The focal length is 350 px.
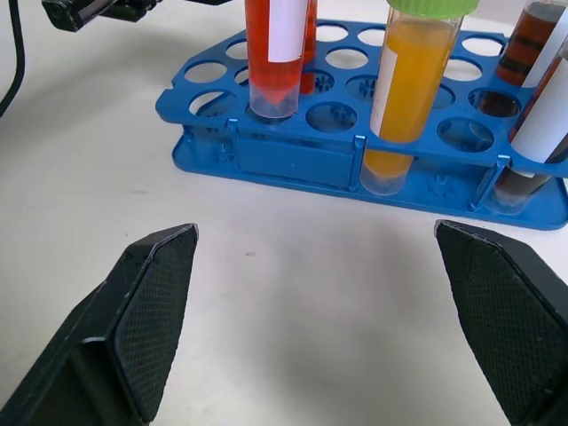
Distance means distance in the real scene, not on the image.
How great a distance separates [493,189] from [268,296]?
0.141 meters

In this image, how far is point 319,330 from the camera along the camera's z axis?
0.162 meters

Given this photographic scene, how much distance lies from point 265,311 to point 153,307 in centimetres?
10.6

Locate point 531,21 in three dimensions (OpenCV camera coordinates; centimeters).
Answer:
(13.7, -10.3, 19.1)

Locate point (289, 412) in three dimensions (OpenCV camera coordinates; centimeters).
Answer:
(0.4, 8.2, 14.0)

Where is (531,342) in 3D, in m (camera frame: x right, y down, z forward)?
(0.045, 0.024, 0.062)

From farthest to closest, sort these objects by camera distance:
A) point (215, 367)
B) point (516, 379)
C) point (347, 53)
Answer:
point (347, 53) > point (215, 367) > point (516, 379)

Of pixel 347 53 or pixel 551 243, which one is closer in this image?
pixel 551 243

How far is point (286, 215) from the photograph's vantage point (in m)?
0.213

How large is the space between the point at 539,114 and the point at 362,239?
103 mm

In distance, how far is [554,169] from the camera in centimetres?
16.9

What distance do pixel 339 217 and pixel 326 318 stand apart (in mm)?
67

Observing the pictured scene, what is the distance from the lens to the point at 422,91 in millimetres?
163

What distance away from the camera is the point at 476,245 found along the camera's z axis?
3.18 inches

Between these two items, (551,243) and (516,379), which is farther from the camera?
(551,243)

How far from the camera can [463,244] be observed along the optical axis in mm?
86

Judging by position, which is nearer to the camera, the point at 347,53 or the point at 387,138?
the point at 387,138

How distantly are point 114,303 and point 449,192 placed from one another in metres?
0.203

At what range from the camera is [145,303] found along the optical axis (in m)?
0.066

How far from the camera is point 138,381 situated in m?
0.063

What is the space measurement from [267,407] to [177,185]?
0.146 m

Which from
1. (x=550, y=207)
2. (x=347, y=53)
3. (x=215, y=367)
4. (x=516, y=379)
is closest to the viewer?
(x=516, y=379)

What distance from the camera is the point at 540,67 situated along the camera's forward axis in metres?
0.203
